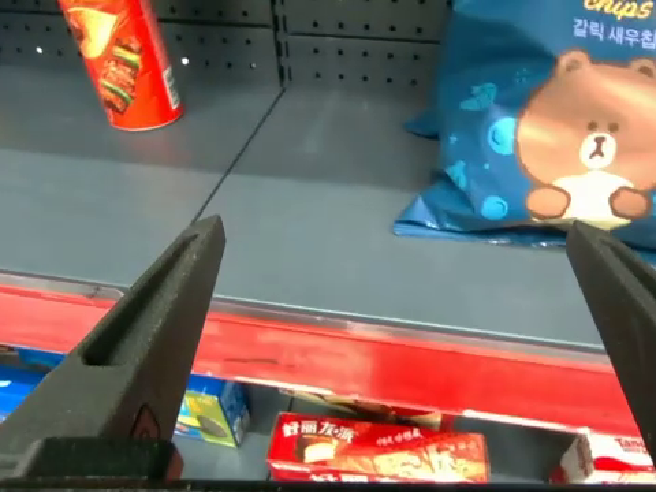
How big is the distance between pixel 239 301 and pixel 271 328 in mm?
26

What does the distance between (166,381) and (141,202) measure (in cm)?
28.1

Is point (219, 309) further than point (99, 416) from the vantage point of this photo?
Yes

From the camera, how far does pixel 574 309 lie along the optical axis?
0.773ft

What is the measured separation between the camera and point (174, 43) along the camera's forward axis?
48.0 centimetres

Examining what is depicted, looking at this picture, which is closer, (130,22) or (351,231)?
(351,231)

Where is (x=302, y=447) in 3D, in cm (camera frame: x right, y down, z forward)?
(-2.7, 22.4, 49.8)

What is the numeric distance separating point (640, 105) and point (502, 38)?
78 mm

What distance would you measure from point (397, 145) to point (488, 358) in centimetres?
21.3

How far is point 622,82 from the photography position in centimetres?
20.6

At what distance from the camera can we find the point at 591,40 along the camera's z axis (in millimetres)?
209

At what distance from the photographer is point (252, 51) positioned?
0.47 metres

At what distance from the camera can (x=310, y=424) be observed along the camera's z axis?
1.686 ft

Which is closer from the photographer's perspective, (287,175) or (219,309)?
(219,309)

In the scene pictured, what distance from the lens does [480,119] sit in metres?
0.24

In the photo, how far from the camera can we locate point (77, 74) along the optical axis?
520 millimetres

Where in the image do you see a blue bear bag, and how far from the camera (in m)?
[588, 123], 0.216 m

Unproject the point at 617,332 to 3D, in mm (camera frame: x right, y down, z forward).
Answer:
(64, 19, 93)
